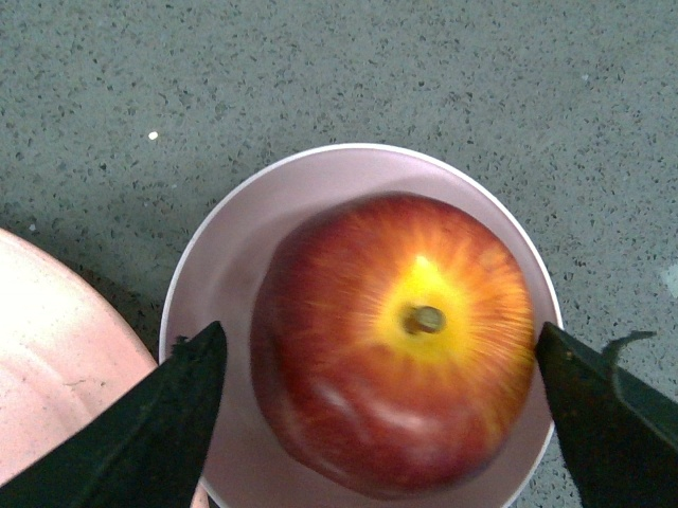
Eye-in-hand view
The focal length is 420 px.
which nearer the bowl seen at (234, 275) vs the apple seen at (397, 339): the apple
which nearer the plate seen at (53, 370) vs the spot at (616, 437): the spot at (616, 437)
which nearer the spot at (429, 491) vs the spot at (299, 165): the spot at (429, 491)
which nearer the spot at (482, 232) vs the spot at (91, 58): the spot at (482, 232)
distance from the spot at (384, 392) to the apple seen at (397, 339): 12mm
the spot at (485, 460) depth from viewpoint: 93mm
